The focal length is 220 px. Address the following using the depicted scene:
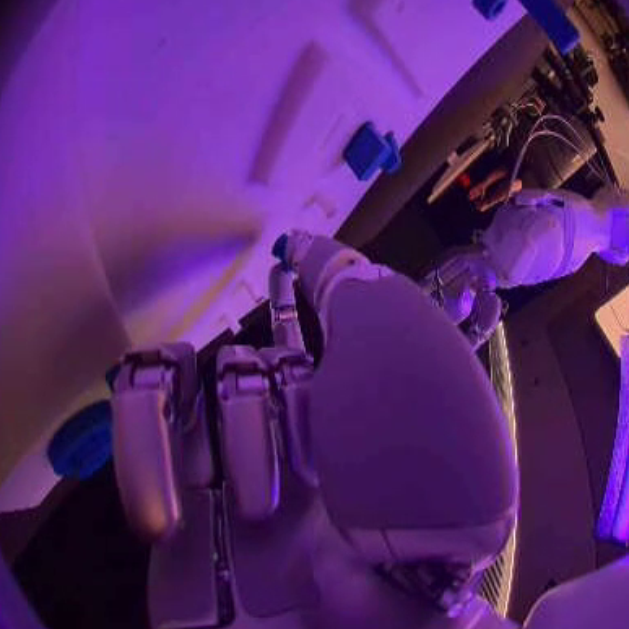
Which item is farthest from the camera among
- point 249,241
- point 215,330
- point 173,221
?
point 215,330

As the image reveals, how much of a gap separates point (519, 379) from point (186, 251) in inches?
98.24

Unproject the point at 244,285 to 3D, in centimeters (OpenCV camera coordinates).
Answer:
(-5.9, -2.0, 18.0)

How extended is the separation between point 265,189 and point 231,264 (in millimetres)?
50

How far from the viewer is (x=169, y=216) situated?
0.070 meters

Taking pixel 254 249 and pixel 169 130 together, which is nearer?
pixel 169 130

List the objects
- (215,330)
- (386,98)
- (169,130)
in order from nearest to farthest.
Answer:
(169,130) < (386,98) < (215,330)

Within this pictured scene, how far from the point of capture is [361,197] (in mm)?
241

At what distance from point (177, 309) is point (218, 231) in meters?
0.051

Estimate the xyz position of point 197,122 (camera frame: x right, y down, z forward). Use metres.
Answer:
(-0.036, -0.046, 0.051)

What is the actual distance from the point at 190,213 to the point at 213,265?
45 millimetres

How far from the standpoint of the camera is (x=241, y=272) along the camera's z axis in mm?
158

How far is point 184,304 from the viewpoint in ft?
0.406

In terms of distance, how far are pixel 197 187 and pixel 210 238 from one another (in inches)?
1.23

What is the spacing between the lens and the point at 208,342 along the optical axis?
216 mm

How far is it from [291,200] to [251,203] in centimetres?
3.7

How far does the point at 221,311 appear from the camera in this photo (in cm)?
18.4

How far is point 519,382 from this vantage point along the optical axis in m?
1.453

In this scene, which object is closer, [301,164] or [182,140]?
[182,140]

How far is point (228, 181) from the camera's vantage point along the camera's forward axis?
0.081 metres

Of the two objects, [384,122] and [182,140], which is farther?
[384,122]

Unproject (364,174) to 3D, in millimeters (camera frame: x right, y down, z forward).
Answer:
(28, -64, 113)

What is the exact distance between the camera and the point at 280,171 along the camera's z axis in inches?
3.50
